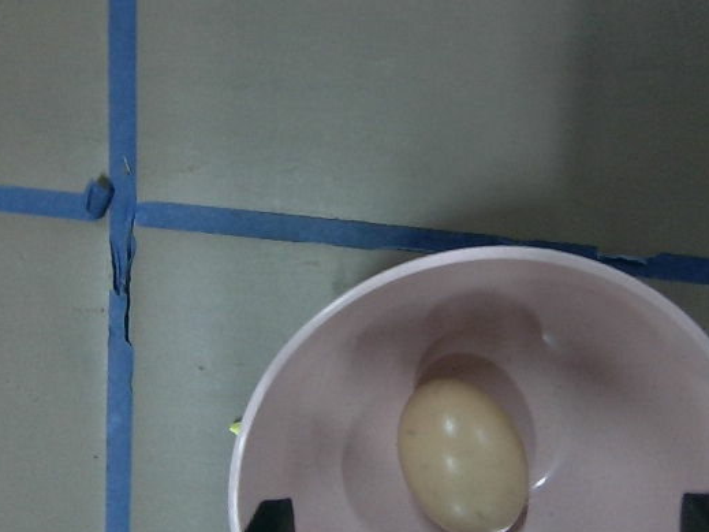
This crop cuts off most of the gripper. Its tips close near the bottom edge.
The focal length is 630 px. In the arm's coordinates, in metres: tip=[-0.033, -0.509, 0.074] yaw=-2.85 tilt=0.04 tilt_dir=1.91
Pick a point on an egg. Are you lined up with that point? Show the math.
Egg: pixel (459, 442)
Where the gripper would land: (472, 436)
Error right in the picture ≈ -0.005 m
Error up in the picture ≈ -0.002 m
Picture right, in the arm's axes = (cos(yaw), sin(yaw)) = (cos(-2.85), sin(-2.85)) = (-0.958, -0.287)
Picture up, in the arm's axes = (-sin(yaw), cos(yaw)) = (0.287, -0.958)
Move = error right × picture right + error up × picture up = -0.005 × (-0.958, -0.287) + (-0.002) × (0.287, -0.958) = (0.004, 0.003) m
Goal = tip + move = (-0.033, -0.509) + (0.004, 0.003) = (-0.029, -0.506) m
Length of the move = √(0.004² + 0.003²) = 0.005 m
Lined up (within 0.02 m)? 0.005 < 0.02, so yes
